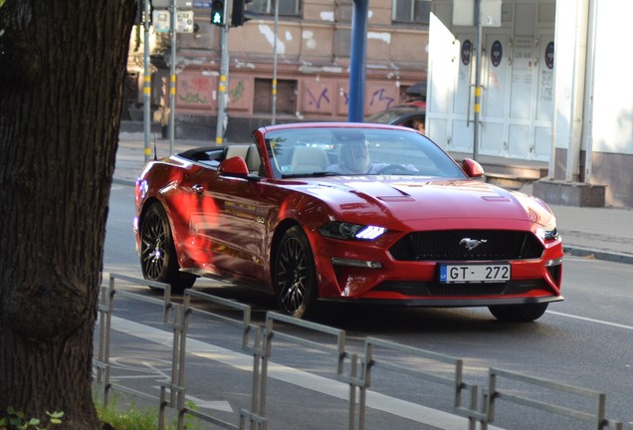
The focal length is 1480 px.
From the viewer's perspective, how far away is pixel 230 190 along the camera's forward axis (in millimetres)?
11312

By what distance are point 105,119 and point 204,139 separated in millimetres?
37812

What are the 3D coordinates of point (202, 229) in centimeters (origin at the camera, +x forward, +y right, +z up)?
(1166, -90, -11)

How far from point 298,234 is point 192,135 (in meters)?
33.7

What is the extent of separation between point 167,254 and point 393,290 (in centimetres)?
291

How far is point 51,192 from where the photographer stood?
5727 millimetres

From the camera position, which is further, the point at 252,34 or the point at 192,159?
the point at 252,34

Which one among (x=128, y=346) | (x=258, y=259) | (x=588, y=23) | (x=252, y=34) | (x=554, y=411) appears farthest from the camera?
(x=252, y=34)

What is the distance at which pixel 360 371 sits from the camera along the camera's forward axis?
525 centimetres

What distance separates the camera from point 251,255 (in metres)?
10.9

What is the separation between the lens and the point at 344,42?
45.1 meters

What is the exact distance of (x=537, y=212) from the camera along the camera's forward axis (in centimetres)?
1049

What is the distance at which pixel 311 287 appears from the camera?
10.1 metres

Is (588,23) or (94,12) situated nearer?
(94,12)

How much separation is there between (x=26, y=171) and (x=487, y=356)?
4307 mm

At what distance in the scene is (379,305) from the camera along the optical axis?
32.4 ft

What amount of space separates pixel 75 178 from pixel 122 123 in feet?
127

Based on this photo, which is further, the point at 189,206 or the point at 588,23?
the point at 588,23

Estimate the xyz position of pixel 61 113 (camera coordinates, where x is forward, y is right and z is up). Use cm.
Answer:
(568, -98, 39)

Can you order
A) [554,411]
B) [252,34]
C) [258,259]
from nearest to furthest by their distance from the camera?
[554,411]
[258,259]
[252,34]

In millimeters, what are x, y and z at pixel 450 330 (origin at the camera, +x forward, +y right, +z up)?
(10359, 936, -811)

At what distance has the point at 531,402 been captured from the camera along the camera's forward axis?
440 centimetres

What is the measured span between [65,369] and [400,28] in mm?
40451
